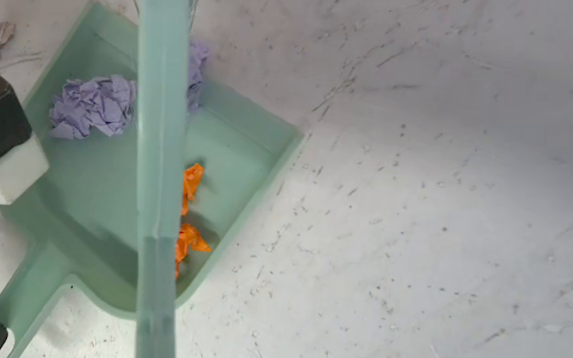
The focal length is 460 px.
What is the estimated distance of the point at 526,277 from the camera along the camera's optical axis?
237 millimetres

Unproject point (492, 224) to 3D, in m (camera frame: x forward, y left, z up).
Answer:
(0.238, -0.085, -0.017)

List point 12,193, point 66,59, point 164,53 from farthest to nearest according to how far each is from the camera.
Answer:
point 66,59 > point 12,193 > point 164,53

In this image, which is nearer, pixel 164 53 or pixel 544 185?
pixel 164 53

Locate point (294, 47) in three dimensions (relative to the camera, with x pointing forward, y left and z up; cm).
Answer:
(24.7, -0.2, 6.5)

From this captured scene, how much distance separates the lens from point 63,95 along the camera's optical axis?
253 mm

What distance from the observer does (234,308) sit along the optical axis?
24.5 centimetres

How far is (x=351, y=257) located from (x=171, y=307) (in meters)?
0.161

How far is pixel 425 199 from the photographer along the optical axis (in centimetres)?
24.0

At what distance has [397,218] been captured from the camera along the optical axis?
0.241 metres

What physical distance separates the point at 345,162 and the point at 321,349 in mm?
86

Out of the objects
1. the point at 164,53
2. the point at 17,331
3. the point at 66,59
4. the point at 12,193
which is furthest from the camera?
the point at 66,59

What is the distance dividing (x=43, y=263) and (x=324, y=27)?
188mm

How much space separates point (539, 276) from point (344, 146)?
3.62 inches

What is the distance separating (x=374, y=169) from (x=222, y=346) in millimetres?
114

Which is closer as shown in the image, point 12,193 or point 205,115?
point 12,193

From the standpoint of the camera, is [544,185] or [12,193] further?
[544,185]

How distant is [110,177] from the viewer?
0.824 ft

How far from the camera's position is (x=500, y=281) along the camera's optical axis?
0.779ft

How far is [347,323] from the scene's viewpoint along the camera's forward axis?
0.241m

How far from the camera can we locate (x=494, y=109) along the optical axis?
9.44 inches

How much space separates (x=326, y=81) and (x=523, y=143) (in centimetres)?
8.6

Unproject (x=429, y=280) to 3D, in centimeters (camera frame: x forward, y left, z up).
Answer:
(23.9, -6.0, -4.2)
